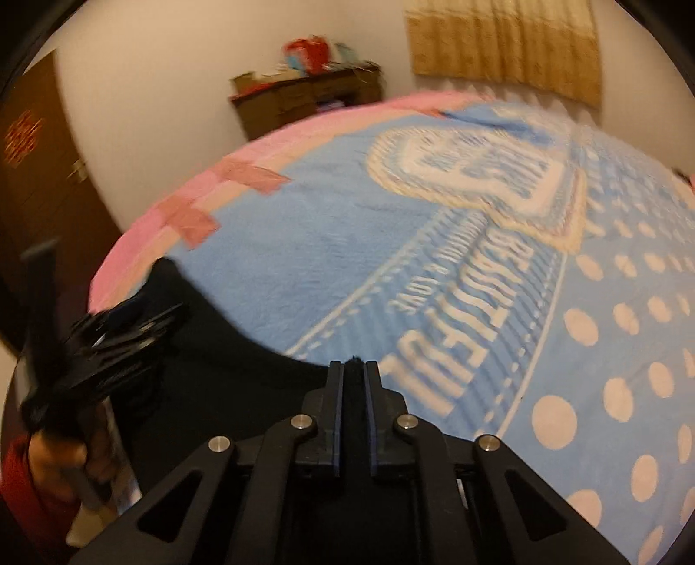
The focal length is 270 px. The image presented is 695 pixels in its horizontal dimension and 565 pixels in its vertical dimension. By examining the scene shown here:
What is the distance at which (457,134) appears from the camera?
15.01 inches

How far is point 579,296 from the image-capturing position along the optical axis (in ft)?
0.471

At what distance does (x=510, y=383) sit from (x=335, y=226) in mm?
194

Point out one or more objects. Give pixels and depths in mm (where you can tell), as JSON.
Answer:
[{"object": "black pants", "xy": [243, 365], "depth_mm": 152}, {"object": "dark door", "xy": [35, 174]}]

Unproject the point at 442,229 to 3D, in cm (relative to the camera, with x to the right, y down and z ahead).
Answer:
(7.9, -6.0, 21.4)

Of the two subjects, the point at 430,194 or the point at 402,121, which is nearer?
the point at 430,194

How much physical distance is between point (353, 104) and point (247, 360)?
235.6 centimetres

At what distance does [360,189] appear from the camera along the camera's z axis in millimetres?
284

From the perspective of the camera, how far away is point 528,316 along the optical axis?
145mm

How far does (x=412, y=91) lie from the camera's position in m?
1.759

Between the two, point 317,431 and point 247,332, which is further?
point 247,332

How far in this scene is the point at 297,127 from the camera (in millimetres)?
487

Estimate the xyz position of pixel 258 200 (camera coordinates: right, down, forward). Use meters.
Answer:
(-0.117, -0.125, 0.308)

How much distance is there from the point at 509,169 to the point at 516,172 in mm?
11

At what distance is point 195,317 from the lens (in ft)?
0.603

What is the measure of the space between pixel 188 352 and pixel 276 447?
0.138m

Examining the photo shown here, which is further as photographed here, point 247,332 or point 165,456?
point 247,332

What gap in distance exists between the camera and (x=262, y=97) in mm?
1348
